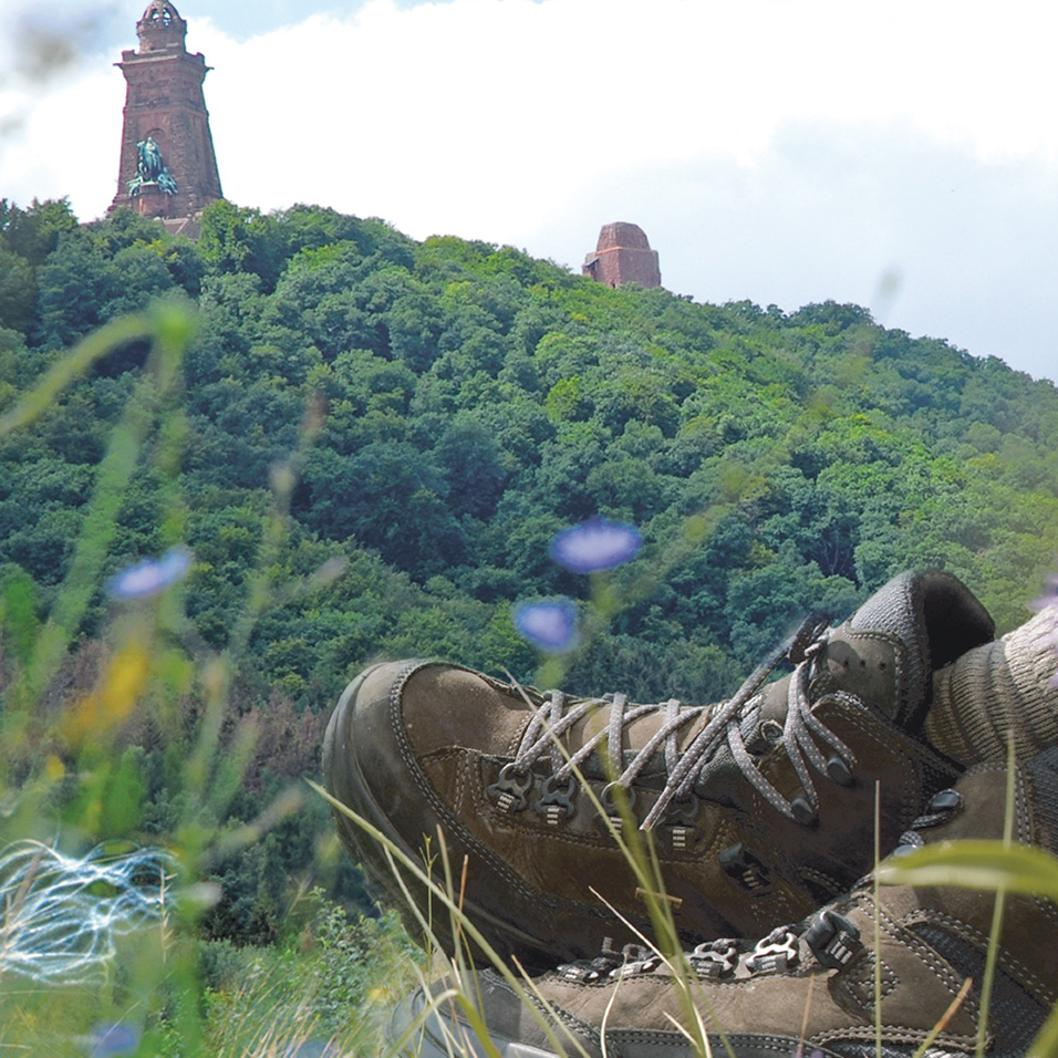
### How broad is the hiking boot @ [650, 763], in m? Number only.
0.090

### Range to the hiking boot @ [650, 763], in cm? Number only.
73.2

